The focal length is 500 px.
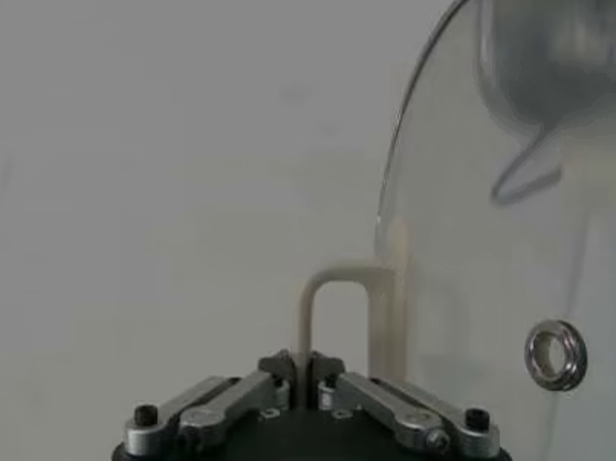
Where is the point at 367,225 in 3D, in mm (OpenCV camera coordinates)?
(61, -5, 529)

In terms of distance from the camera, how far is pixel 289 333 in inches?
20.53

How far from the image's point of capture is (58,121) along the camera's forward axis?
1.612ft

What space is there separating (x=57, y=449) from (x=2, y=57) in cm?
40.7

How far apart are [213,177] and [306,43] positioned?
16.6cm

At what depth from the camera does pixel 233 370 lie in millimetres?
517

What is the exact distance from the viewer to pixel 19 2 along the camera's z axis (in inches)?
19.11

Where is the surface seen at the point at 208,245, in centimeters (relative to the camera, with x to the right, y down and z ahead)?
(-10.2, 1.5, 51.1)

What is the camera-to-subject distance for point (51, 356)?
497 mm

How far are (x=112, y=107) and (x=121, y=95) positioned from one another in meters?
0.015

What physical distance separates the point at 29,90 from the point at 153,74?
4.98 inches

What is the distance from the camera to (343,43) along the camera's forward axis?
1.705 ft

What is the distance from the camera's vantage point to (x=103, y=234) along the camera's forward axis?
1.636 ft

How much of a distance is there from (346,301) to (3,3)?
459 millimetres

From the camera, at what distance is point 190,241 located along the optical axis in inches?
20.01

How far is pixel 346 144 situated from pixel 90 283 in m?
0.299

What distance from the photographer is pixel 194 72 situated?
503 millimetres

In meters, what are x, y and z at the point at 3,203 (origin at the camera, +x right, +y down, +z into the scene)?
(-0.310, -0.027, 0.489)
